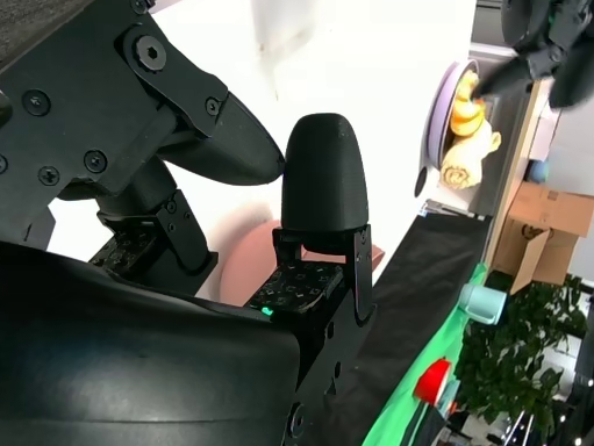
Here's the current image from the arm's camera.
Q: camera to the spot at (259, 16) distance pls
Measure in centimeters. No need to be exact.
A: ~32 centimeters
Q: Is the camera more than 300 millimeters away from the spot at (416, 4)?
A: yes
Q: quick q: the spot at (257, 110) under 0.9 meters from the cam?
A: yes
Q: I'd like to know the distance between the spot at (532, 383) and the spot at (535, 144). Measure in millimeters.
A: ~2052 millimeters
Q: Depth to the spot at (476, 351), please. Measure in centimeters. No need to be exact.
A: ~317 centimeters
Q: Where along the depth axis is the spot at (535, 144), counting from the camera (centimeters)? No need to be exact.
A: ~187 centimeters
